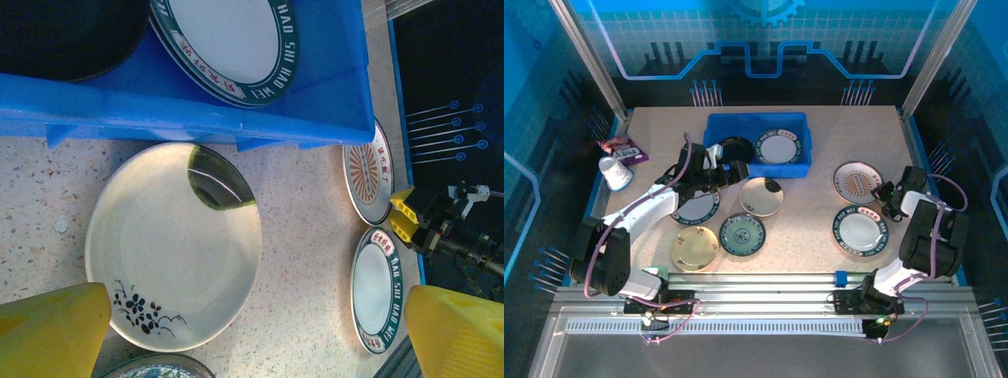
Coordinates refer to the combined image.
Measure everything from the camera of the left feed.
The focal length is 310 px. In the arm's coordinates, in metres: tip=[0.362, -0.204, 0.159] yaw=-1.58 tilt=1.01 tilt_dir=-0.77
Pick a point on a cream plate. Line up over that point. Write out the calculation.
Cream plate: at (166, 245)
Where the gripper would land: (95, 273)
Gap right in the picture: about 0.054 m
Gap up in the picture: about 0.016 m
Picture right, in the arm's axes = (cos(yaw), sin(yaw)) = (cos(-1.58), sin(-1.58)) = (-0.009, -1.000)
Picture up, in the arm's axes = (-sin(yaw), cos(yaw)) = (1.000, -0.009)
Move = gap right * picture right + gap up * picture up = 0.054 * (-0.009, -1.000) + 0.016 * (1.000, -0.009) = (0.016, -0.054) m
New position = tip + move = (0.362, -0.204) + (0.016, -0.054) = (0.378, -0.258) m
Length of the move = sqrt(0.016^2 + (-0.054)^2) = 0.056 m
Lined up before moving (within 0.02 m)? 0.056 >= 0.02, so no
